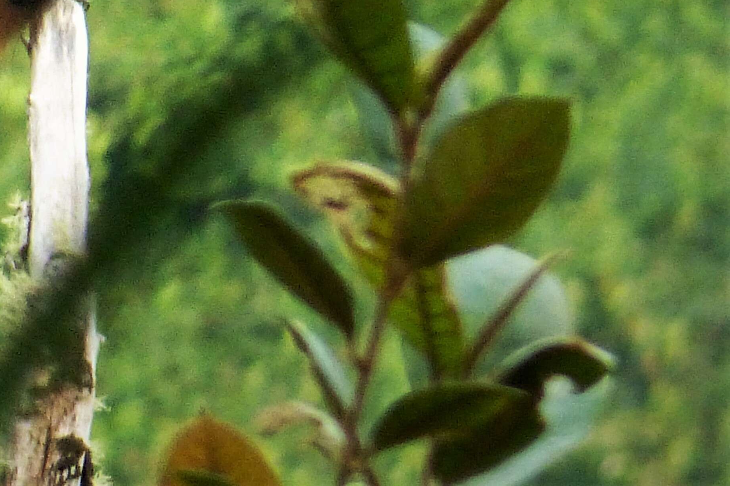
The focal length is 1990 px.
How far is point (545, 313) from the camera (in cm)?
90.9
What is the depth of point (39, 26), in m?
1.618
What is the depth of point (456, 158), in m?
0.815
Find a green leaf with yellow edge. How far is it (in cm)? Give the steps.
Location: (371, 246)
Endpoints: (324, 163), (460, 366)
Size in the image = sqrt((460 - 324)**2 + (366 - 163)**2) = 244 px
Physical size ~ 10.7 cm
Depth = focal length * physical size / size in the image = 1990 * 10.7 / 244 = 87.3 cm
